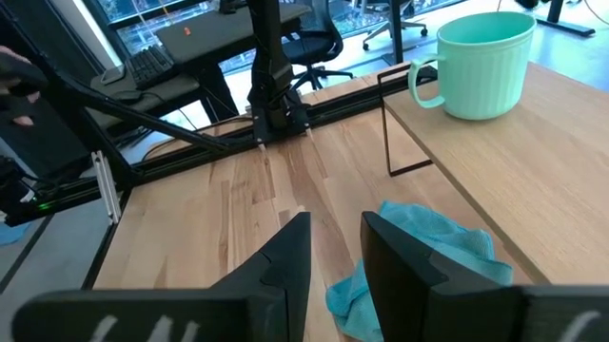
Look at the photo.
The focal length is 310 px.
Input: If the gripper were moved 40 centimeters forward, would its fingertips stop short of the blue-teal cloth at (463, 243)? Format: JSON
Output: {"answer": false}
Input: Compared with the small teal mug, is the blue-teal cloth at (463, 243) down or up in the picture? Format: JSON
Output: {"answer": "down"}
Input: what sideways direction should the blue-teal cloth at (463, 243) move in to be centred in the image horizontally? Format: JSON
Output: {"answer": "left"}
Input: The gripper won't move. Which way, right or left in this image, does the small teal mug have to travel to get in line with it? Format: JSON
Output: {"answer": "left"}
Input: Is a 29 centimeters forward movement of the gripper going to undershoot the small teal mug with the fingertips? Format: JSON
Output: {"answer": false}
